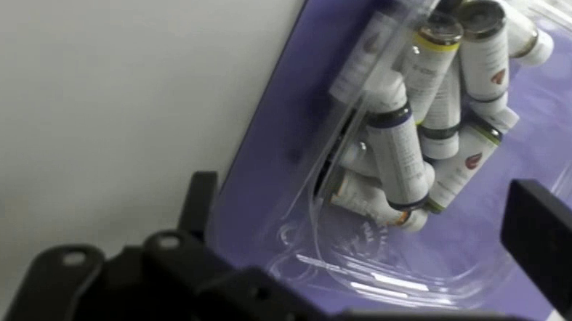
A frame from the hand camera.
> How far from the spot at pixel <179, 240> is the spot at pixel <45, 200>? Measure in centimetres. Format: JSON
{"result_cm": 19.2}
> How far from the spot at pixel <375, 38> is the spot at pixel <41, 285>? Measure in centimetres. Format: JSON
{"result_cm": 20.7}
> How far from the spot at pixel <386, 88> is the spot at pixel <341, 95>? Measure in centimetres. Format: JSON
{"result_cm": 2.7}
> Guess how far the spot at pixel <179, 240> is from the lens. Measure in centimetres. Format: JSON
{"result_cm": 11.6}
